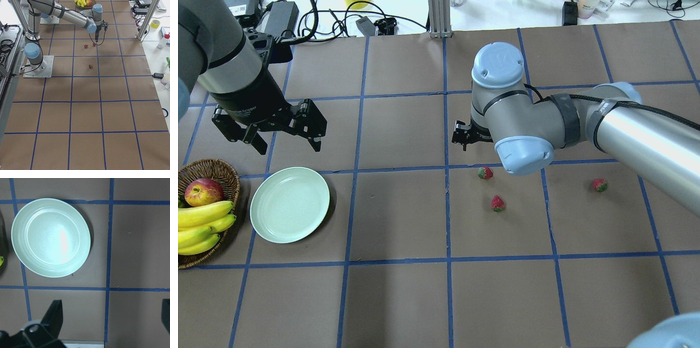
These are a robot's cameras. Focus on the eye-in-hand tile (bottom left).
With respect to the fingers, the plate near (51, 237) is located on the left.
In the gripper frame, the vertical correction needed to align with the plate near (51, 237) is 2 in up.
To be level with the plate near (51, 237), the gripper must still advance 11 in.
